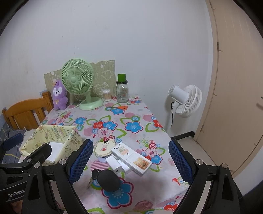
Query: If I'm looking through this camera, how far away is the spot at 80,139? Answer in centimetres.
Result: Approximately 31.0 centimetres.
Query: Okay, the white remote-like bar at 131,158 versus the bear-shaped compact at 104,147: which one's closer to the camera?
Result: That's the white remote-like bar.
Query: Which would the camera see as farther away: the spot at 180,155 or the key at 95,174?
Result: The key at 95,174 is more distant.
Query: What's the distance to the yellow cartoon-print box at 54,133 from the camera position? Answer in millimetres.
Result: Close to 302 millimetres.
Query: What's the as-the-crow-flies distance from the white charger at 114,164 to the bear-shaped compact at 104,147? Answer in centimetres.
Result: I get 8.8 centimetres.
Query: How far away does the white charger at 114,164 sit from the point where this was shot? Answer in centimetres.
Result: Close to 24.8 centimetres.
